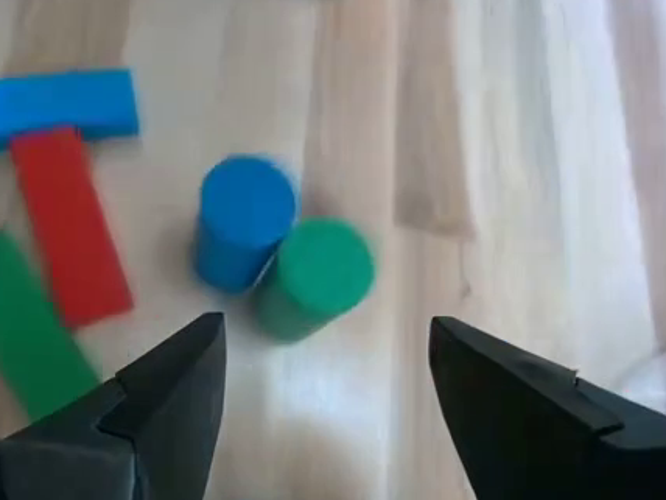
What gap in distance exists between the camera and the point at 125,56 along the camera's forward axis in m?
0.219

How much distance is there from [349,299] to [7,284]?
4.69 inches

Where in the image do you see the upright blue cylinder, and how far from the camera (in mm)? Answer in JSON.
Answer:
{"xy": [243, 223], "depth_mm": 146}

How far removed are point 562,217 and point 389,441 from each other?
5.45 inches

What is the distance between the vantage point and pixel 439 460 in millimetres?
201

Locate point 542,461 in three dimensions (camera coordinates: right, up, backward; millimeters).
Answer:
(28, -28, -69)

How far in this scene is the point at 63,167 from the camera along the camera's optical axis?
18.2 centimetres

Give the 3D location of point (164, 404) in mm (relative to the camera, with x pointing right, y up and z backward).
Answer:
(-23, -21, -67)

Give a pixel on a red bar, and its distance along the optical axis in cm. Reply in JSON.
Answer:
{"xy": [70, 223], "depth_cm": 17.6}

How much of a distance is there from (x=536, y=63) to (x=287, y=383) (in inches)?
8.59

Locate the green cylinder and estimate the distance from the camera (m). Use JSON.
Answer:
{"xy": [316, 279], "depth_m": 0.145}

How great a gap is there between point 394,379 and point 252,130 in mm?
123

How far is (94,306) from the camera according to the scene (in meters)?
0.170

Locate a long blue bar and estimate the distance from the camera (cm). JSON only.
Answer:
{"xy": [31, 108], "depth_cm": 18.6}

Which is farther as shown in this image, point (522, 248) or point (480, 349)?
point (522, 248)

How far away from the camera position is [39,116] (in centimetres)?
18.6

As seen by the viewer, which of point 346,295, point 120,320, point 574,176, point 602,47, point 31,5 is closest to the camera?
point 346,295

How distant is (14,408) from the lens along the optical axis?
0.543 feet

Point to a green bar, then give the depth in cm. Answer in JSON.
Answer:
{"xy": [17, 327], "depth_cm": 16.2}

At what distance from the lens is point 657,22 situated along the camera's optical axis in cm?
31.8

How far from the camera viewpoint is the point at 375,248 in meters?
0.222

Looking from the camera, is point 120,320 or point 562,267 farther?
point 562,267
